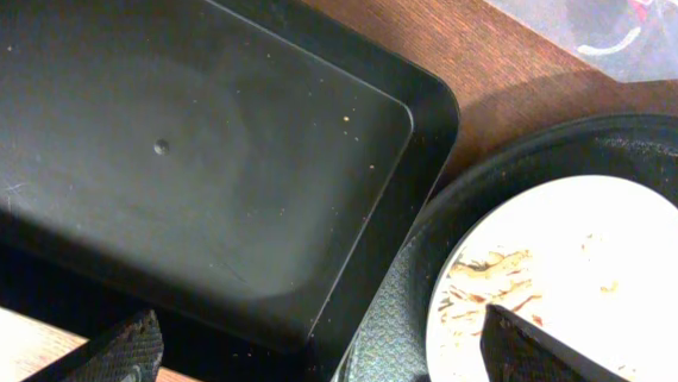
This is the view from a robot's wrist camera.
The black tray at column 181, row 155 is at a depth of 21.2 cm.
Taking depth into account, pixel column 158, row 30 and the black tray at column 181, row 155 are 6.8 cm apart.
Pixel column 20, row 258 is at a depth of 20.2 cm.
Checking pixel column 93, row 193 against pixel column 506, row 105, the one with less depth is pixel column 93, row 193.
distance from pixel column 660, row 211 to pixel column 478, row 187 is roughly 11.6 cm
